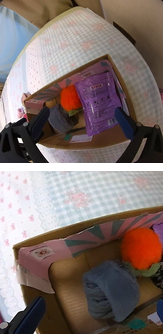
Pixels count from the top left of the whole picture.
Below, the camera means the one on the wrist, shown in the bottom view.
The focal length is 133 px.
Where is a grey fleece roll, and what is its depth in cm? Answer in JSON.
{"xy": [112, 290], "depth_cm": 15.8}
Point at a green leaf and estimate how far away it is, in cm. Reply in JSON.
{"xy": [145, 272], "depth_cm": 19.2}
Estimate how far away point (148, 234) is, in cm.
18.9
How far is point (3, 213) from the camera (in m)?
0.218
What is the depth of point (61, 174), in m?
0.252
